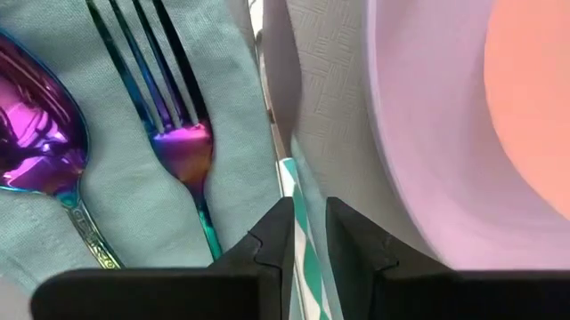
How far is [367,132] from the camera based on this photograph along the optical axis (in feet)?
0.40

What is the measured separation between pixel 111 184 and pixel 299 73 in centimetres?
8.8

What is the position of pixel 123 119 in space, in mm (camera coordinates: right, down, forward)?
(-63, -16, 110)

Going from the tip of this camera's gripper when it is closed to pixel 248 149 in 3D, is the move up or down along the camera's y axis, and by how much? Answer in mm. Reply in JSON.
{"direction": "up", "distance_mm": 24}

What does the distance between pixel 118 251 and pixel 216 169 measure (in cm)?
5.4

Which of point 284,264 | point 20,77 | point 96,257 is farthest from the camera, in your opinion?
point 96,257

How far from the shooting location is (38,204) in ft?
0.35

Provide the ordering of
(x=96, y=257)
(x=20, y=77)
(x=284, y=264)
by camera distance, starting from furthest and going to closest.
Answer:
(x=96, y=257)
(x=20, y=77)
(x=284, y=264)

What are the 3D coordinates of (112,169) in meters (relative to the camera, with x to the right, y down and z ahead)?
(-0.069, 0.003, 0.114)

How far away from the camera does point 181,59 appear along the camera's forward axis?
0.356 ft

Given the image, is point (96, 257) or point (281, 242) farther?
point (96, 257)

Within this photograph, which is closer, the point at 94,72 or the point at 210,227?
the point at 94,72

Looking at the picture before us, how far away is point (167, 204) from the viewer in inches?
4.83

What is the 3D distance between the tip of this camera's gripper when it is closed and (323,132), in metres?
0.04

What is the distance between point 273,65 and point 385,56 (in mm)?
44

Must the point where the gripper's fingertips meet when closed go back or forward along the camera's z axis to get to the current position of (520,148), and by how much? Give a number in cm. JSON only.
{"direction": "forward", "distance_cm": 3.0}

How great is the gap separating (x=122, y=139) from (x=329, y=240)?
8.8cm

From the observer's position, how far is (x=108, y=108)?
10.8 cm

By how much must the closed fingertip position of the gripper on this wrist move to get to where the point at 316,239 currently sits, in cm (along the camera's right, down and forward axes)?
(0.3, 1.7, 2.4)

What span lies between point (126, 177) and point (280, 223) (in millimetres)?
73

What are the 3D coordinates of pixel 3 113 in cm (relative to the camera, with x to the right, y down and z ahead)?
(-9.4, -1.6, 9.5)

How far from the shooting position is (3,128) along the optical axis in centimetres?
9.6

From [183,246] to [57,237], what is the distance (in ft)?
0.16

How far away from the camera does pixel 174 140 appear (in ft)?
0.37

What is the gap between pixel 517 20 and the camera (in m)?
0.13

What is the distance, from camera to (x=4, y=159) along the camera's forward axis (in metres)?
0.10

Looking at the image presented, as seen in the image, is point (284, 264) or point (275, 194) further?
point (275, 194)
